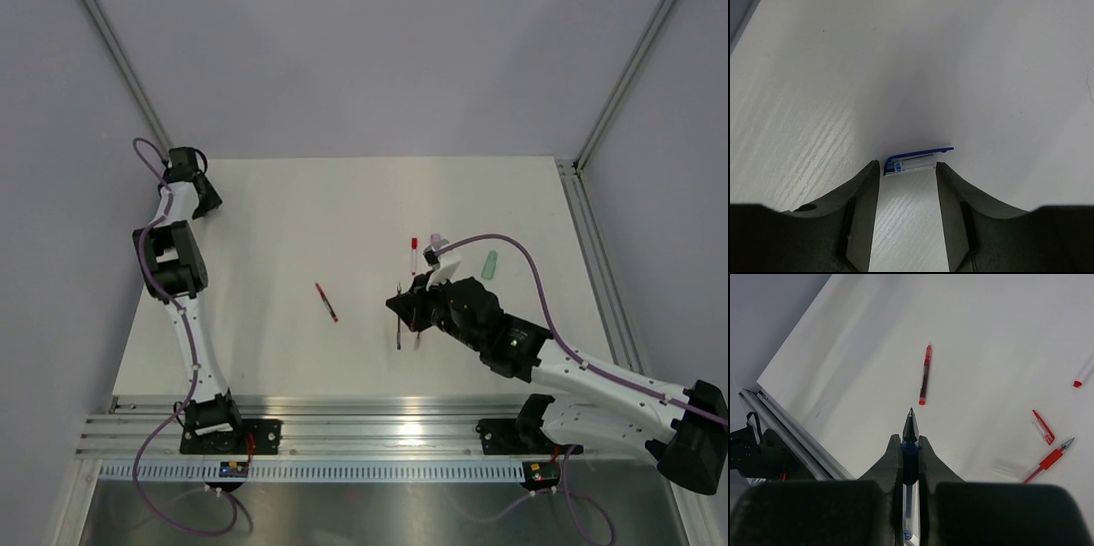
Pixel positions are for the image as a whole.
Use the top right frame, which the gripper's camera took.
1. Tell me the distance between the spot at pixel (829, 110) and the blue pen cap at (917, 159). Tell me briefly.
2.7 in or so.
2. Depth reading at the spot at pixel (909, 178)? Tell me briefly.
Maybe 6.3 in.
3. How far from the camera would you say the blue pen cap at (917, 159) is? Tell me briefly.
About 6.2 in.
